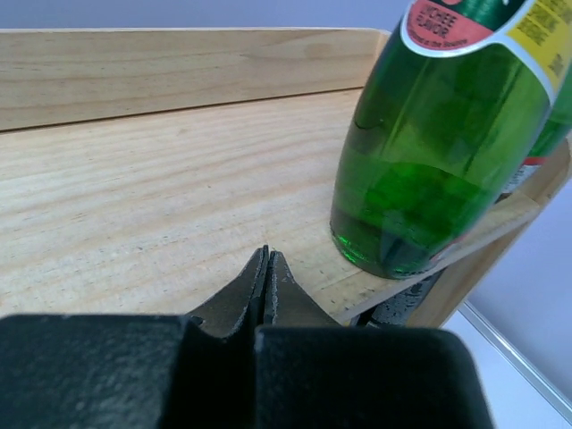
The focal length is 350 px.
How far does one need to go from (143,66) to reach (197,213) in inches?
4.47

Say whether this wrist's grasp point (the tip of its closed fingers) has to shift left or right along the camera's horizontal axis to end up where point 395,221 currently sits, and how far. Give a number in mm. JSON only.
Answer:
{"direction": "right", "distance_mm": 50}

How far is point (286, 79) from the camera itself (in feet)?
0.945

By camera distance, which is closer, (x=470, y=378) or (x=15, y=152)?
(x=470, y=378)

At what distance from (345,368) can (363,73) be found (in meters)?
0.343

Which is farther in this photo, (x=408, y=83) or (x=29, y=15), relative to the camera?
(x=29, y=15)

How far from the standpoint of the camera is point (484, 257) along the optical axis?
0.287 metres

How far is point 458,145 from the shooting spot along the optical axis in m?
0.111

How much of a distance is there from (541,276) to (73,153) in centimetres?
74.6

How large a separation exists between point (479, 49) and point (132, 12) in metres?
0.349

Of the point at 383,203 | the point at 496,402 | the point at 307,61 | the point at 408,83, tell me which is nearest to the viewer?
the point at 408,83

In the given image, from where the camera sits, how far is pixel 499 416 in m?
0.564

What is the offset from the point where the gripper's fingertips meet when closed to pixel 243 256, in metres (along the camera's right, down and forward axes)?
(-0.013, 0.001, 0.016)

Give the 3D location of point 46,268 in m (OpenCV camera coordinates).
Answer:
(-0.098, 0.021, 0.143)

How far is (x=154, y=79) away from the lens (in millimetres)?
231

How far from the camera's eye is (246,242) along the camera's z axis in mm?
172

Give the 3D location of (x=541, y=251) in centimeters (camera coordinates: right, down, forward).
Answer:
(46.1, 6.3, 62.1)

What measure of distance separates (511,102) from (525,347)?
778 mm

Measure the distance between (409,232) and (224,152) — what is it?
0.435ft

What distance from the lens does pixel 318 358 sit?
3.1 centimetres

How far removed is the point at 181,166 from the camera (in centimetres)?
20.7

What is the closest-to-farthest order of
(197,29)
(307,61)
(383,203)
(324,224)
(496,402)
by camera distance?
(383,203), (324,224), (197,29), (307,61), (496,402)

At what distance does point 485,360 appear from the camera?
2.086ft

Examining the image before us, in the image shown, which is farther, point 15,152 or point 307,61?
point 307,61

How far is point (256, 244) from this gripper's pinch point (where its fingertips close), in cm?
2.4

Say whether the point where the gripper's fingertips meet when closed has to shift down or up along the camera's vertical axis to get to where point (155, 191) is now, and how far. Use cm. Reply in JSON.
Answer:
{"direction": "up", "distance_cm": 3.1}

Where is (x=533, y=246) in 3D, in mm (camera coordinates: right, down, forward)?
(453, 54, 631)
